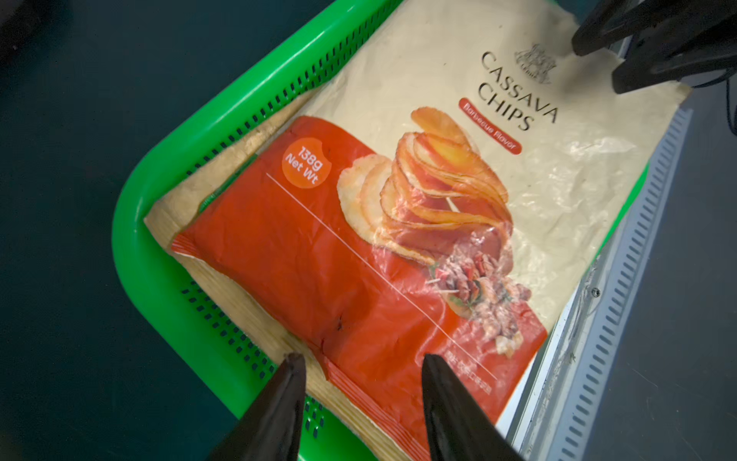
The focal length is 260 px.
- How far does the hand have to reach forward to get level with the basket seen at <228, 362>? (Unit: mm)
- Approx. 41 mm
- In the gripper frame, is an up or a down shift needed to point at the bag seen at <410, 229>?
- Up
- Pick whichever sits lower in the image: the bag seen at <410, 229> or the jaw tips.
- The jaw tips
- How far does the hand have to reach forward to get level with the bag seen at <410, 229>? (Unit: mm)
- Approx. 65 mm
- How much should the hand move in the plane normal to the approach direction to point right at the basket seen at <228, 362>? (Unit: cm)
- 8.2 cm left; 5.2 cm down
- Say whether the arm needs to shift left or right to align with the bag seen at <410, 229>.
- Right
